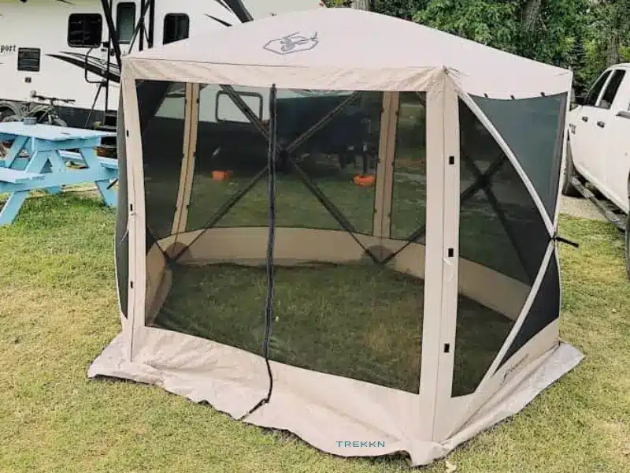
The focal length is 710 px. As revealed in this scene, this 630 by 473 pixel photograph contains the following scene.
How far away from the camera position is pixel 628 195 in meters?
5.66

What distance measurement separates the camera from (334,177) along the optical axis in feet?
12.4

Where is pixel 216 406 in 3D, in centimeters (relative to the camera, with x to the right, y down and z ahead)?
(-46, 79, 327)

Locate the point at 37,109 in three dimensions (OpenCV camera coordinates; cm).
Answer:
(-387, -177, 983)

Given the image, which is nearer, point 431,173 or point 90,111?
point 431,173

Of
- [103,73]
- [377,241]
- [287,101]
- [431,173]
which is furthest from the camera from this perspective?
[103,73]

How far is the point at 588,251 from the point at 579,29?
19.2 ft

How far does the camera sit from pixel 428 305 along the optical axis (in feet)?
9.43

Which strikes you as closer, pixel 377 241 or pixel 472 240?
pixel 472 240

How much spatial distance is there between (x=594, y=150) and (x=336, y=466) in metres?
5.03

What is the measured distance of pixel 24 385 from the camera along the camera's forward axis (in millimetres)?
3389

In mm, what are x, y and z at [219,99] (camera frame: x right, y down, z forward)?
(-526, -751, 3879)

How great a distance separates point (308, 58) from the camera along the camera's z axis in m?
3.02

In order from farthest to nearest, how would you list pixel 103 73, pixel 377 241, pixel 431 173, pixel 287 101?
pixel 103 73, pixel 377 241, pixel 287 101, pixel 431 173

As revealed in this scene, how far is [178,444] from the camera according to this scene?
297 centimetres

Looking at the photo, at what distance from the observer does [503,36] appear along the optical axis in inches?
371

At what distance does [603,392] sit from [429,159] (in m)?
1.68

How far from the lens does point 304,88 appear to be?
2.98 metres

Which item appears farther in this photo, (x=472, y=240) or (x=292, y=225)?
(x=292, y=225)

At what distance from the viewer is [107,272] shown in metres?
5.02

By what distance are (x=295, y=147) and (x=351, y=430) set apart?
4.63 ft

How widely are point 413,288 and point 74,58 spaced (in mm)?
7170

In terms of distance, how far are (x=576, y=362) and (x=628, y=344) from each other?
519mm
